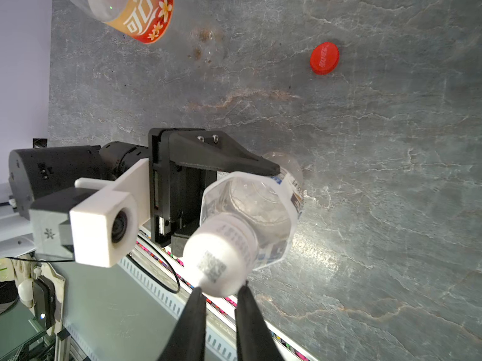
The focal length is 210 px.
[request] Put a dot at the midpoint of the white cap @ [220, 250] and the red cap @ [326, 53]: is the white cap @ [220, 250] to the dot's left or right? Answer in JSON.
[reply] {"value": "left"}
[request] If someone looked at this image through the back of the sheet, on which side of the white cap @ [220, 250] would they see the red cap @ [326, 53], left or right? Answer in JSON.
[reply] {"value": "left"}
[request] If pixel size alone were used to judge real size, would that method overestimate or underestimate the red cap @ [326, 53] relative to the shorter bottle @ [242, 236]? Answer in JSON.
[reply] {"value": "underestimate"}
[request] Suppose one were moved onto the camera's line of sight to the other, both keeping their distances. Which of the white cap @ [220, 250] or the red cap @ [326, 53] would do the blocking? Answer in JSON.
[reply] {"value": "the white cap"}
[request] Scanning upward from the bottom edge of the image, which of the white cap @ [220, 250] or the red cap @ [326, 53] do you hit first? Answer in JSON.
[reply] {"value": "the white cap"}
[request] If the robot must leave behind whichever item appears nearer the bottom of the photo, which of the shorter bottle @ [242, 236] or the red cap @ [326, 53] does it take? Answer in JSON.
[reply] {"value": "the red cap"}
